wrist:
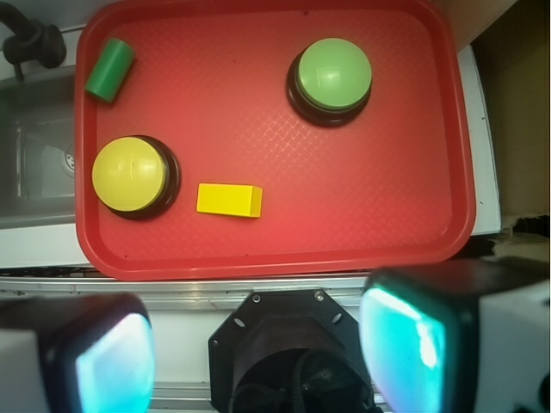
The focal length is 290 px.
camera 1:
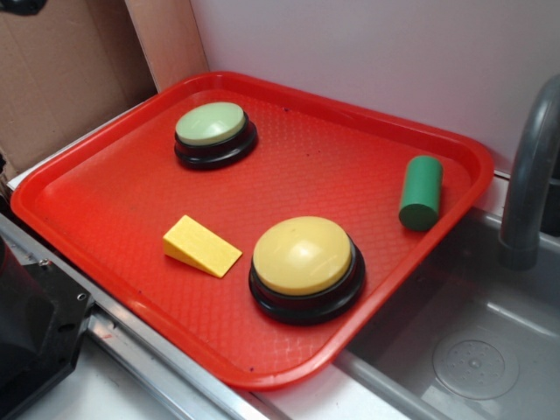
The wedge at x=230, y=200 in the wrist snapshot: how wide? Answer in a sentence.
The physical width of the wedge at x=230, y=200 in the wrist snapshot comes out to 3.0 cm.
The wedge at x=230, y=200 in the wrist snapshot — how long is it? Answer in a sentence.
End to end, the wedge at x=230, y=200 in the wrist snapshot spans about 6.5 cm.
